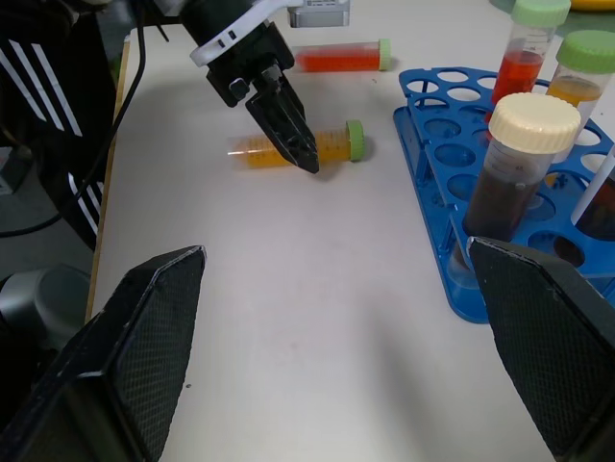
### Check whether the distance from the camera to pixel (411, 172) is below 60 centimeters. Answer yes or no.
Yes

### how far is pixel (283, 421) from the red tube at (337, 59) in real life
~39.3 centimeters

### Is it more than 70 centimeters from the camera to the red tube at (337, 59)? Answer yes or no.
No

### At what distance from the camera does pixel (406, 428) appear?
~18.5 centimeters

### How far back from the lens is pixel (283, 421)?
~19.2 centimeters

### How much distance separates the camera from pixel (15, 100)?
~81.8 centimeters

